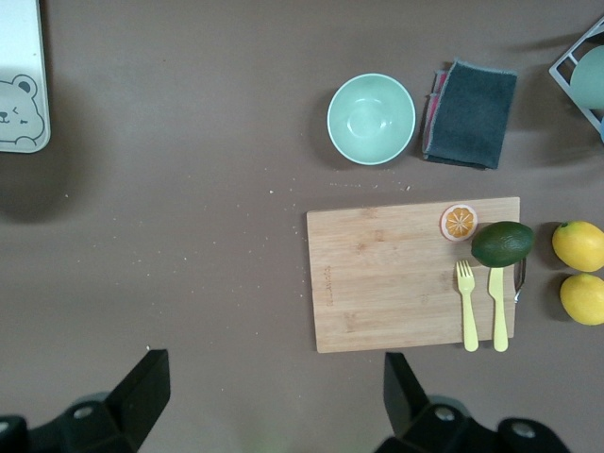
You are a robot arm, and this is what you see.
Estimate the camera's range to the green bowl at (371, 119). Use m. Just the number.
0.534
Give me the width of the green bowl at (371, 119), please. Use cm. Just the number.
12.1
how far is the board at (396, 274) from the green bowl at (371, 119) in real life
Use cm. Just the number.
24.1
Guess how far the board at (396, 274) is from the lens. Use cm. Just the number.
57.7
